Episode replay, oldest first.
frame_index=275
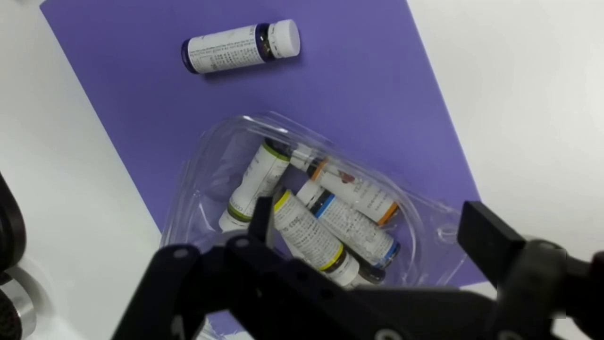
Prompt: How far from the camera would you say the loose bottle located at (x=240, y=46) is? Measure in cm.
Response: 22.2

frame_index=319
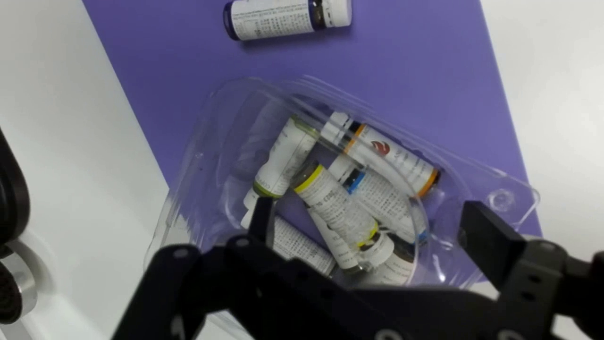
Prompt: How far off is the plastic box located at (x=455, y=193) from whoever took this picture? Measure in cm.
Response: 23.4

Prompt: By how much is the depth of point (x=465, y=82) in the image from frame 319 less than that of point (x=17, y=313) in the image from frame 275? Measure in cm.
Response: 14.8

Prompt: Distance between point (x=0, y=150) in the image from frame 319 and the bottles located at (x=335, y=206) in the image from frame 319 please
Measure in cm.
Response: 33.9

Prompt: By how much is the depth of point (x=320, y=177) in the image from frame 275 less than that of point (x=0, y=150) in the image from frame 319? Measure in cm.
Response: 10.2

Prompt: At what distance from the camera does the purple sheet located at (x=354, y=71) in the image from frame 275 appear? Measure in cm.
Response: 22.9

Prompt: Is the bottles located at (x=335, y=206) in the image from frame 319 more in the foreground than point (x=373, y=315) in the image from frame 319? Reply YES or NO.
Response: NO

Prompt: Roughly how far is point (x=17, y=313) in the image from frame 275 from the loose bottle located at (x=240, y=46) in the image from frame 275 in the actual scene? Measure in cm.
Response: 37.3

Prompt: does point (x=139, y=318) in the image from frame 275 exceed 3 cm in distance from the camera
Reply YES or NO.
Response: YES

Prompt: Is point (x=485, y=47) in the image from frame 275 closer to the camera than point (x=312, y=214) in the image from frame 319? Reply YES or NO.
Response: YES

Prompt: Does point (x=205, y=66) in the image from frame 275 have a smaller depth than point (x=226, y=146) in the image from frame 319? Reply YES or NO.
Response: YES

